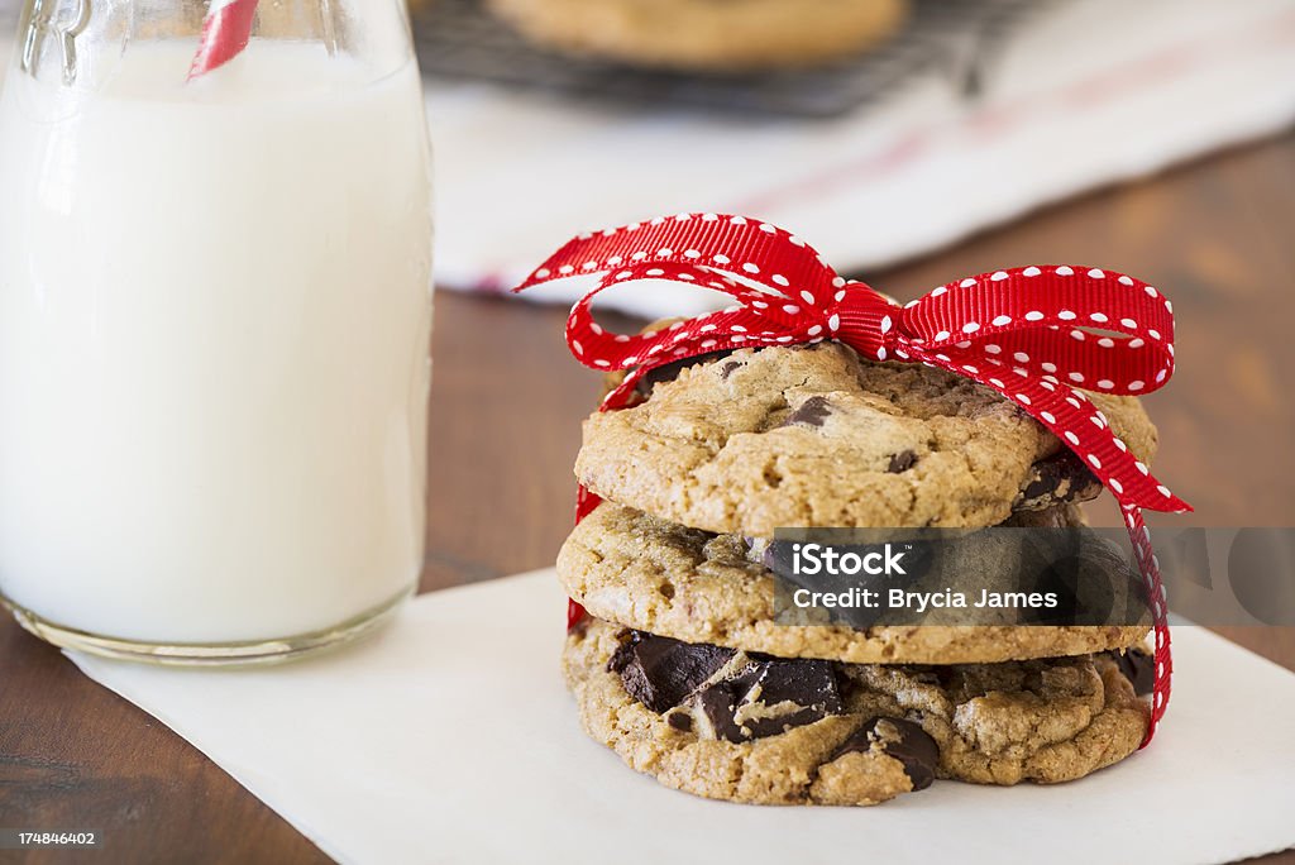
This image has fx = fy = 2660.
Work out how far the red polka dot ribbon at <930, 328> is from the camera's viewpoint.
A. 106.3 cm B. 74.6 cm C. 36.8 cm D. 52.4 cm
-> C.
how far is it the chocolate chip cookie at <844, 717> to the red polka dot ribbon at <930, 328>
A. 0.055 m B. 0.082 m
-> A.
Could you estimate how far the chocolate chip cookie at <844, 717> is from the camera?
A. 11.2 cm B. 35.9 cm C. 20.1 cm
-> B.
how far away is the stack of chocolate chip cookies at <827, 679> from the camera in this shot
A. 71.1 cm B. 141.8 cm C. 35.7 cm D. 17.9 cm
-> C.
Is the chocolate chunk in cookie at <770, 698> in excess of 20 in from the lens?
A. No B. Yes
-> A.
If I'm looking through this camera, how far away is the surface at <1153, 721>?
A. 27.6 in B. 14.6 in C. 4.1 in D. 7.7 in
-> B.
